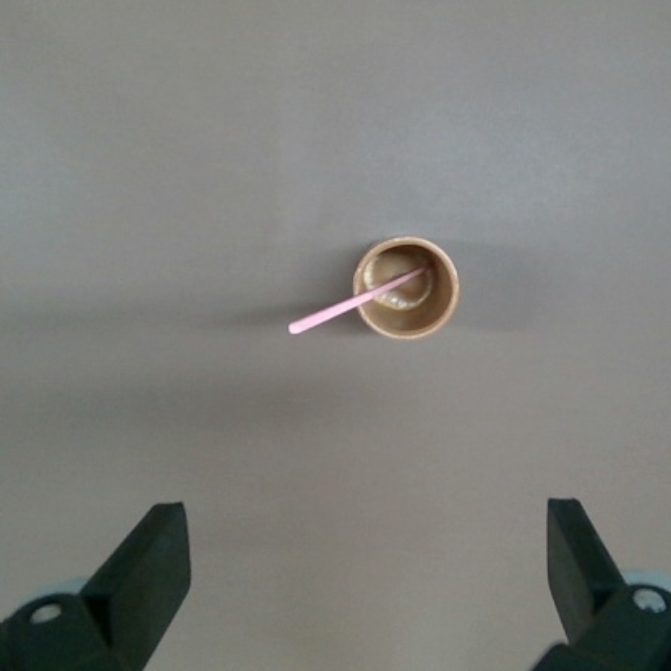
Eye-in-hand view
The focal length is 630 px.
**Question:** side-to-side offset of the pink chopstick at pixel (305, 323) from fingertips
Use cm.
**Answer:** left by 7.0 centimetres

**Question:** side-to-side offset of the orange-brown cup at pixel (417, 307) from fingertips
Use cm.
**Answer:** right by 2.2 centimetres

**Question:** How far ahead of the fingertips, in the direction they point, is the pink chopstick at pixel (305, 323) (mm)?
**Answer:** 346 millimetres

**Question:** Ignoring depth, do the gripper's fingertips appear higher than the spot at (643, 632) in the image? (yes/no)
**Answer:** yes

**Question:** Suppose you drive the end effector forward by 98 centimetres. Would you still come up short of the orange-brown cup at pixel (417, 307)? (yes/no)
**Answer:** no

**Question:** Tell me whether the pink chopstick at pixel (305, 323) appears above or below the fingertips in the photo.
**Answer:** above

